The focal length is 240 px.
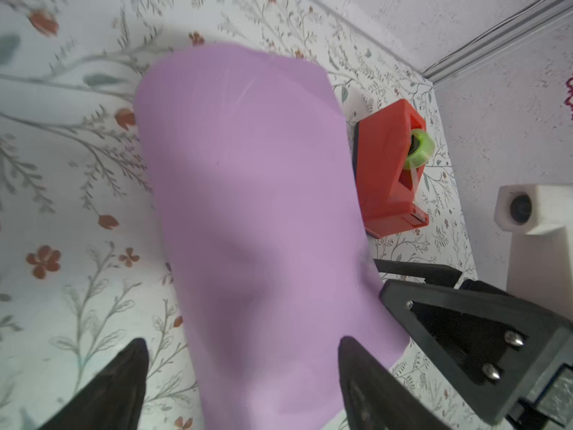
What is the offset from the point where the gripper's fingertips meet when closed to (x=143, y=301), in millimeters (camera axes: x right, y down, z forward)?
(-81, 5, 55)

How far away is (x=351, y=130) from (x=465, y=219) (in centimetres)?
46.1

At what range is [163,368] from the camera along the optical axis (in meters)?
0.151

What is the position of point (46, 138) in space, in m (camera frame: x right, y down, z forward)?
(-0.150, -0.045, 0.129)

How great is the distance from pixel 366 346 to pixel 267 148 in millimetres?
141

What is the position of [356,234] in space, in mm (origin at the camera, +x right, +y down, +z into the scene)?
(48, 13, 183)

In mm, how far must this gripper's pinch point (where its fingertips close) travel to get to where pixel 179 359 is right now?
97

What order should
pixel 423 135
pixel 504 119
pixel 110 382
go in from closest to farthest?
pixel 110 382, pixel 423 135, pixel 504 119

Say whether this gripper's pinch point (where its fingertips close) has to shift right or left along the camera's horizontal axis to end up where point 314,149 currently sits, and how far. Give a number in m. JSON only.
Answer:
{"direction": "right", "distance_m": 0.033}

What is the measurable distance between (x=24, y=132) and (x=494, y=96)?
803 mm

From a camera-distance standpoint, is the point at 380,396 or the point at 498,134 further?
the point at 498,134

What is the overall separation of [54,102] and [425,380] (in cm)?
47.9

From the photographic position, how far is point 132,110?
0.542 ft

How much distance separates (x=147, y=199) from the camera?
0.530 ft

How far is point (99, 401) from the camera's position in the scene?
0.190ft

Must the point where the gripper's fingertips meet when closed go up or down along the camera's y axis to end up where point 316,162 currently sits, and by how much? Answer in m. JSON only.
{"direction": "up", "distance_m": 0.082}

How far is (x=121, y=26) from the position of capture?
0.557ft

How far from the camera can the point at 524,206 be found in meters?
0.187

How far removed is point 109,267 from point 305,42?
1.082 ft

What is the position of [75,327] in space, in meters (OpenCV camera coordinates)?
(-0.124, 0.062, 0.124)

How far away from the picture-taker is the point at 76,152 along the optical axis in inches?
5.44

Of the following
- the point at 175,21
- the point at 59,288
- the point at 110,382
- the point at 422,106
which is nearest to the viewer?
the point at 110,382

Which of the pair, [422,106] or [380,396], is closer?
[380,396]

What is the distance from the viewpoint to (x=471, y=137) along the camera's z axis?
2.100 feet

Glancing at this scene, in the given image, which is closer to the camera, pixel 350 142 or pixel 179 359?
pixel 179 359

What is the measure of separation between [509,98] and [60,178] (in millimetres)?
791

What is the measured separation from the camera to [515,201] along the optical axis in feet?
0.629
